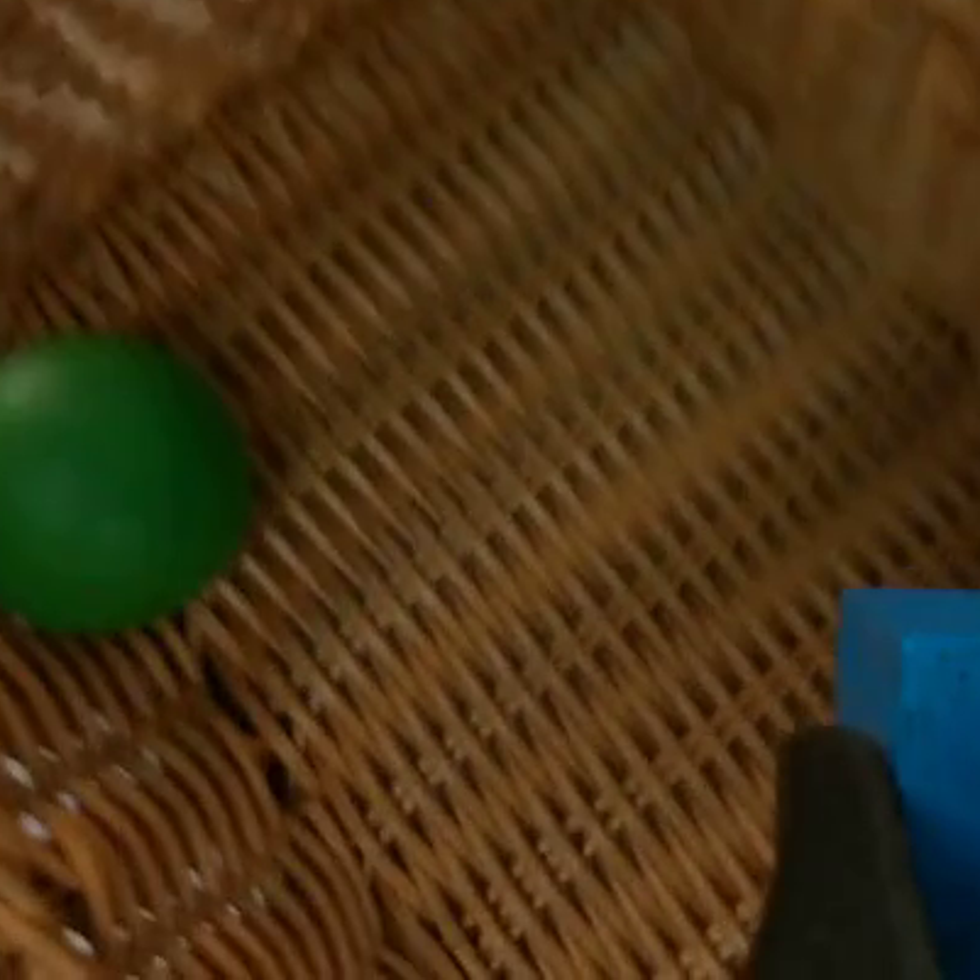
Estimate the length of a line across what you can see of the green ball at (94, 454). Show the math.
True span ≈ 4.5 cm
Edge pixels: (94, 336), (94, 631)
Span in pixels = 631 - 336 = 295 px
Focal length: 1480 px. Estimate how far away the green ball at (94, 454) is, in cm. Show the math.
Depth = focal length · true span / span in pixels = 1480 · 4.5 / 295 = 22.6 cm
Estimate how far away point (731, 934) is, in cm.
22.4
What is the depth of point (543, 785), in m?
0.23
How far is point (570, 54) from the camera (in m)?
0.26
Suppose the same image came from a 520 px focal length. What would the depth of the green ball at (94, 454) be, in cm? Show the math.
Depth = focal length · true span / span in pixels = 520 · 4.5 / 295 = 7.9 cm
